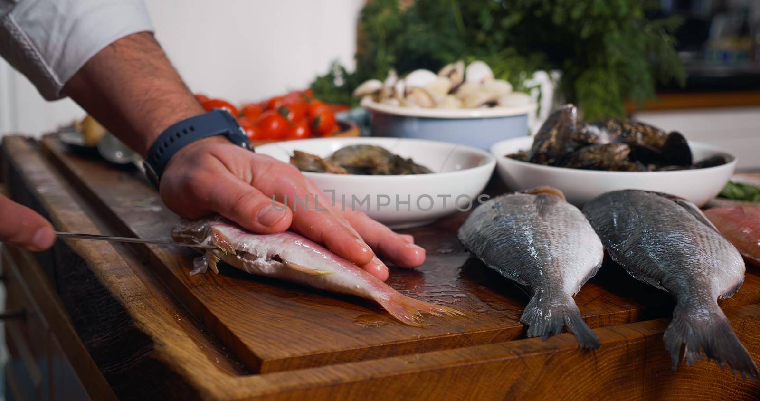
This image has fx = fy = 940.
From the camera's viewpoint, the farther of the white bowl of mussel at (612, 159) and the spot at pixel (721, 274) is the white bowl of mussel at (612, 159).
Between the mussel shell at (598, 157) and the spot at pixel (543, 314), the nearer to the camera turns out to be the spot at pixel (543, 314).
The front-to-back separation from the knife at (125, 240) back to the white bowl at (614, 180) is 133 mm.
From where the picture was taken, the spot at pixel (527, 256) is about 663 mm away.
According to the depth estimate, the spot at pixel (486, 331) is 611 mm from the camera.
